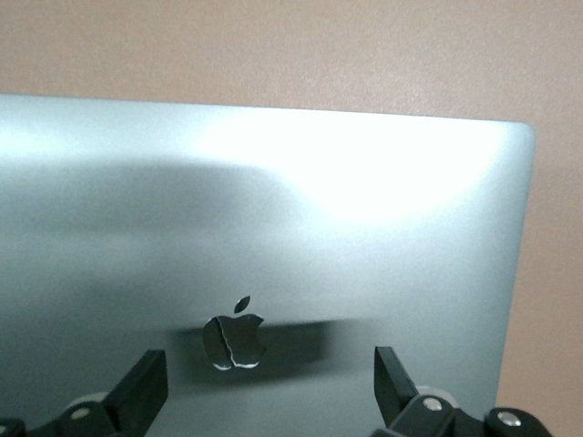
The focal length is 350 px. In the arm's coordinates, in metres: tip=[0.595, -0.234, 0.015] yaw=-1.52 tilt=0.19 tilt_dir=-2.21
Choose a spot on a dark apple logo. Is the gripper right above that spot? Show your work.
Dark apple logo: at (235, 331)
Where the gripper would land: (270, 340)
Offset right in the image ≈ -0.017 m
Offset up in the image ≈ 0.007 m
Image right, in the arm's axes = (cos(yaw), sin(yaw)) = (cos(-1.52), sin(-1.52)) = (0.051, -0.999)
Image up, in the arm's axes = (-sin(yaw), cos(yaw)) = (0.999, 0.051)
Move = offset right × image right + offset up × image up = -0.017 × (0.051, -0.999) + 0.007 × (0.999, 0.051) = (0.006, 0.017) m
New position = tip + move = (0.595, -0.234) + (0.006, 0.017) = (0.601, -0.217) m
Distance to move = √(0.006² + 0.017²) = 0.018 m
Lined up (within 0.02 m)? 0.018 < 0.02, so yes
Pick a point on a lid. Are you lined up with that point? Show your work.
Lid: at (273, 210)
Where the gripper would land: (270, 340)
Offset right in the image ≈ 0.004 m
Offset up in the image ≈ 0.066 m
Image right, in the arm's axes = (cos(yaw), sin(yaw)) = (cos(-1.52), sin(-1.52)) = (0.051, -0.999)
Image up, in the arm's axes = (-sin(yaw), cos(yaw)) = (0.999, 0.051)
Move = offset right × image right + offset up × image up = 0.004 × (0.051, -0.999) + 0.066 × (0.999, 0.051) = (0.066, -0.001) m
New position = tip + move = (0.595, -0.234) + (0.066, -0.001) = (0.661, -0.235) m
Distance to move = √(0.066² + (-0.001)²) = 0.066 m
Lined up (within 0.02 m)? 0.066 ≥ 0.02, so no
